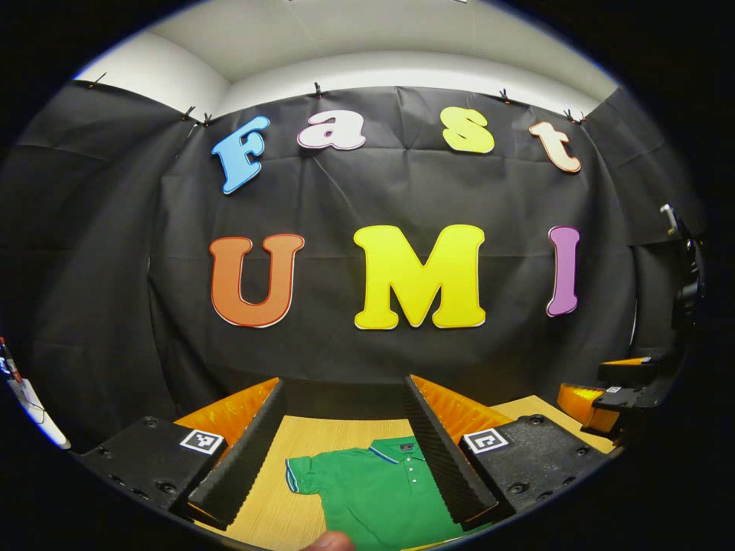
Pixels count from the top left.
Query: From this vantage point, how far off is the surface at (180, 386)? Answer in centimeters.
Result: 59.5 centimeters
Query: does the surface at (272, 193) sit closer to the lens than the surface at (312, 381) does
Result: no
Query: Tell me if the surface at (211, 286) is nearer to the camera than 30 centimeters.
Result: no
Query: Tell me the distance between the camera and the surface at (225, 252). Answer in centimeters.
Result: 68.3 centimeters
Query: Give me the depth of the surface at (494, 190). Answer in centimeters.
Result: 68.1 centimeters
